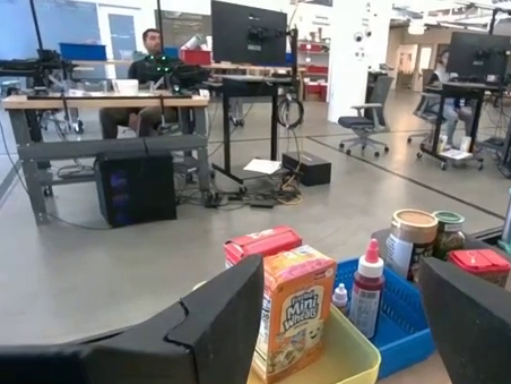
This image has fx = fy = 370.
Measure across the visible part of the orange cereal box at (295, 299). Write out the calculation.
Physical size ≈ 13.1 cm
Edge pixels: (286, 375), (302, 246)
Size in the image = √((302 − 286)² + (375 − 246)²) = 130 px
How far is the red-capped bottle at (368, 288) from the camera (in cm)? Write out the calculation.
Physical size ≈ 3.1 cm
Edge pixels: (353, 286), (381, 290)
Size in the image = √((381 − 353)² + (290 − 286)²) = 28 px
Distance = focal length × physical size ÷ size in the image = 370 × 3.1 ÷ 28 = 41.0 cm
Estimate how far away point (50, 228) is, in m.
2.443
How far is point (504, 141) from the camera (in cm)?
391.4
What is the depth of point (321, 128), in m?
5.231
